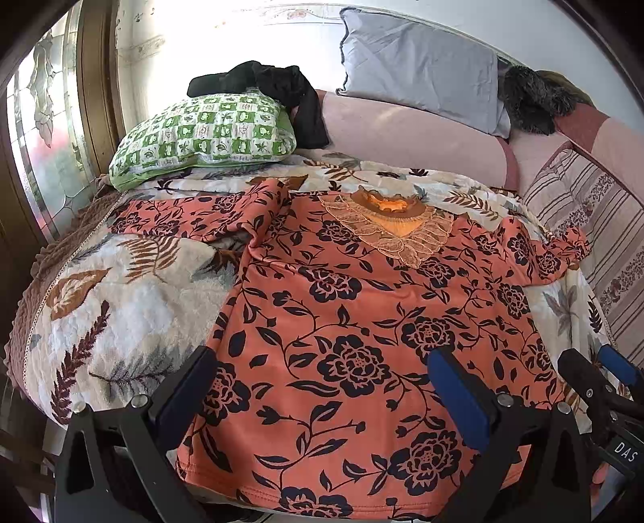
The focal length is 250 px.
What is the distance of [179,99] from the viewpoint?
715mm

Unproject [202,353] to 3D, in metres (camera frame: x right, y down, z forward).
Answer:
(-0.052, 0.033, 0.096)

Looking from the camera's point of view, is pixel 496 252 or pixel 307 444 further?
pixel 496 252

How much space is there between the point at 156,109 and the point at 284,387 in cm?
122.7

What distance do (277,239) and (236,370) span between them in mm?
208

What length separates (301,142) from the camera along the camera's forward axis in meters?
0.592

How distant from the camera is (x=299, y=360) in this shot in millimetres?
245

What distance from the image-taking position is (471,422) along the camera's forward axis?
64 mm

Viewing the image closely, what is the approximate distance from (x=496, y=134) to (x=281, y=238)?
86.3 cm

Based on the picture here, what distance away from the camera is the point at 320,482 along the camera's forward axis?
164 mm

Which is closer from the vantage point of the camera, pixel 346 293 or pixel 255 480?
pixel 255 480

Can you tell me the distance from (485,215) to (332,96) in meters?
0.557

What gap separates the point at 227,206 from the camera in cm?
43.3

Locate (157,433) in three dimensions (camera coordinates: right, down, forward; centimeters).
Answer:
(-5.3, 5.0, 5.4)

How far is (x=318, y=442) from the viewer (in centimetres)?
18.7

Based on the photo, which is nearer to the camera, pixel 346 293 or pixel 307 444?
pixel 307 444

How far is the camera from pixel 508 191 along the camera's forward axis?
2.008 feet

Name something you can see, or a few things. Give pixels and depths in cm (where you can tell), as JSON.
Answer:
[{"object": "green checked pillow", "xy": [201, 133], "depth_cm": 44.5}, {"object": "black garment", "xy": [274, 85], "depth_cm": 52.7}, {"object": "glazed door", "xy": [48, 133]}, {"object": "grey pillow", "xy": [419, 68]}, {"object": "leaf-print blanket", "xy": [121, 290], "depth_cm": 27.4}, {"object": "pink bolster", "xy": [403, 137], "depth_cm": 58.5}]
